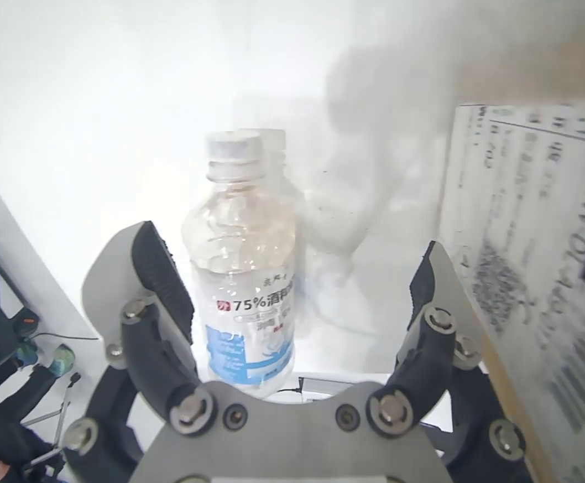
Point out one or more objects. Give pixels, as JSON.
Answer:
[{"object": "clear plastic bottle", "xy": [242, 268]}]

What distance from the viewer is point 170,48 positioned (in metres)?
0.14

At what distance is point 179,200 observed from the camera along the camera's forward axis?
19.0 centimetres

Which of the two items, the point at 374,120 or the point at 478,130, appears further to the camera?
the point at 374,120

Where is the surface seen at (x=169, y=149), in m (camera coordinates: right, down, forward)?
(-0.082, -0.061, 0.172)

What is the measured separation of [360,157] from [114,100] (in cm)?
16.1

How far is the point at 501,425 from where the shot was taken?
2.57 inches

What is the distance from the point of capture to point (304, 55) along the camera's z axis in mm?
132

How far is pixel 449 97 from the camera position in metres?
0.13

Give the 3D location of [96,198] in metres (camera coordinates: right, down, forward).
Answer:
(-0.156, -0.034, 0.204)

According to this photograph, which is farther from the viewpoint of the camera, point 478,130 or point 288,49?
point 288,49

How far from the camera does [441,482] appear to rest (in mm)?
52

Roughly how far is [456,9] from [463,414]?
16.4 cm

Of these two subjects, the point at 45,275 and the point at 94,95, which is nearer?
the point at 94,95

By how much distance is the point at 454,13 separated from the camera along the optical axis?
0.11m

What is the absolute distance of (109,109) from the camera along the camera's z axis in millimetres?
165

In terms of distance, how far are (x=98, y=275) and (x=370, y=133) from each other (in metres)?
0.14

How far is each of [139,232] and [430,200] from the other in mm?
155
